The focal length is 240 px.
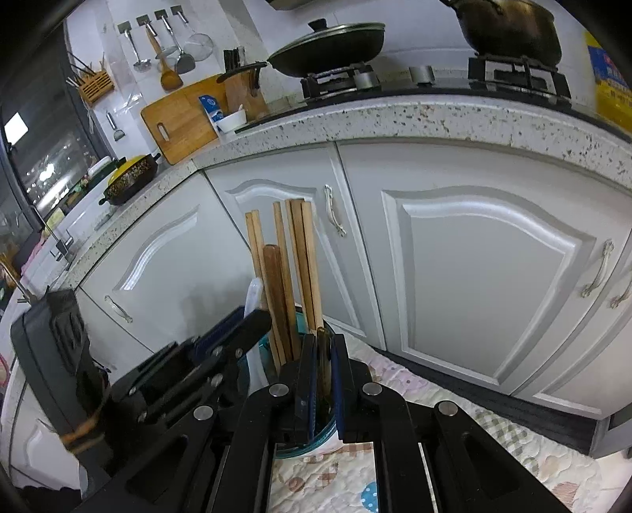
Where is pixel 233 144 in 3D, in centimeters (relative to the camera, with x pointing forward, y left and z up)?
(39.3, 16.2, 26.0)

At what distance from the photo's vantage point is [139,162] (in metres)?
0.63

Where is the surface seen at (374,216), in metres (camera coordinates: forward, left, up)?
(0.379, -0.090, 0.104)

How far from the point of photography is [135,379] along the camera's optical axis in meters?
0.13

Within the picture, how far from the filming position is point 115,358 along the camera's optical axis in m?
0.48

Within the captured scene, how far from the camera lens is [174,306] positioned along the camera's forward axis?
62.0 centimetres

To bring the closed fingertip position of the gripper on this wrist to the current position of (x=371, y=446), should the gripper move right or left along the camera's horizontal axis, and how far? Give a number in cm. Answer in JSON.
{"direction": "right", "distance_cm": 5.7}

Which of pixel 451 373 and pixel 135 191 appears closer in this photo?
pixel 451 373

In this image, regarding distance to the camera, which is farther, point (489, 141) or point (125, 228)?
point (125, 228)

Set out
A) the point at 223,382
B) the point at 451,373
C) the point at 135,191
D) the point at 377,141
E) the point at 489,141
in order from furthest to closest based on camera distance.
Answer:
the point at 135,191, the point at 451,373, the point at 377,141, the point at 489,141, the point at 223,382

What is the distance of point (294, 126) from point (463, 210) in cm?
25.8

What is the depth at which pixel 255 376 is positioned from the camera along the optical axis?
0.17 m

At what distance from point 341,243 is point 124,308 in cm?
58.1

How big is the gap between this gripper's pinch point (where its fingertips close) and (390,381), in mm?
181

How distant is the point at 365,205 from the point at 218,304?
0.58m

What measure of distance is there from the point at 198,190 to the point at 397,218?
21.08 inches

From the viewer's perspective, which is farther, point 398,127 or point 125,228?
point 125,228

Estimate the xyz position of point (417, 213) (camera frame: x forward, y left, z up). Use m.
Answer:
(0.323, -0.143, 0.097)

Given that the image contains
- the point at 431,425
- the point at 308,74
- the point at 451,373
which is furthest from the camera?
the point at 451,373

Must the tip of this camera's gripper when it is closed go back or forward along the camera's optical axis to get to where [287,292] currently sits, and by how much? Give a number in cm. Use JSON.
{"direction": "forward", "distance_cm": 5.9}

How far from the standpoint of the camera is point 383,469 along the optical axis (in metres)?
0.05

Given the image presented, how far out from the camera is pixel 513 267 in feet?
0.88

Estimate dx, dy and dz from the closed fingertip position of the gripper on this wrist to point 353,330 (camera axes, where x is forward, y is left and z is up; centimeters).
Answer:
(65.3, -11.4, -13.0)

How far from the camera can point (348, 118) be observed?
24.4 centimetres

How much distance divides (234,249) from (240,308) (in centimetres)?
61.9

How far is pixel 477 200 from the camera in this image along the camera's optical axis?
247 millimetres

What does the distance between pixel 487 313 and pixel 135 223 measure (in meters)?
0.79
